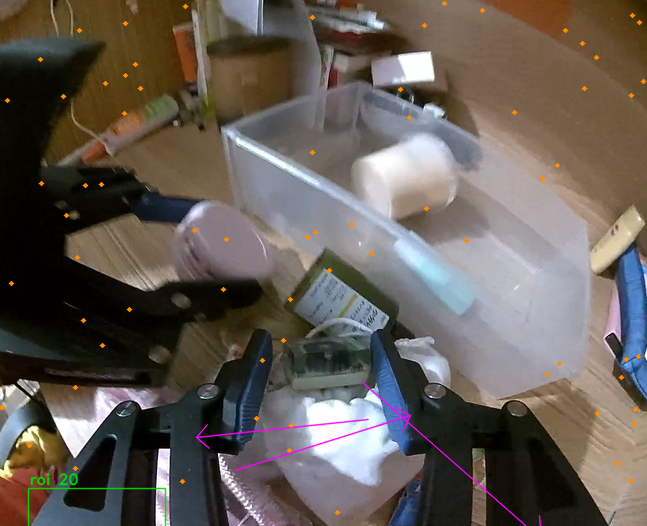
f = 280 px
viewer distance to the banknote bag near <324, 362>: 4.3 in
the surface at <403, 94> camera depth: 10.3 in
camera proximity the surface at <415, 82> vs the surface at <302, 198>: The surface at <302, 198>
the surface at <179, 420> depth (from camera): 2.3 in
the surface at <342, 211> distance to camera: 5.6 in
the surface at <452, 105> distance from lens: 11.5 in
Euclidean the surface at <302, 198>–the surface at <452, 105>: 10.8 in
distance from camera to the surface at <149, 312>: 3.5 in
